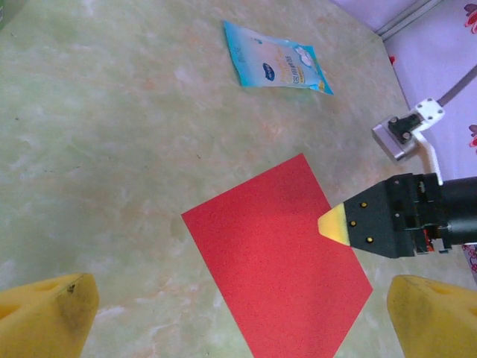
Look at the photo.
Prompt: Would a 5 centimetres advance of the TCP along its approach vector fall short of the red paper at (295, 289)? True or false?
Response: True

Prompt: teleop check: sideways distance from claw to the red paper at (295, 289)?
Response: Right by 53 millimetres

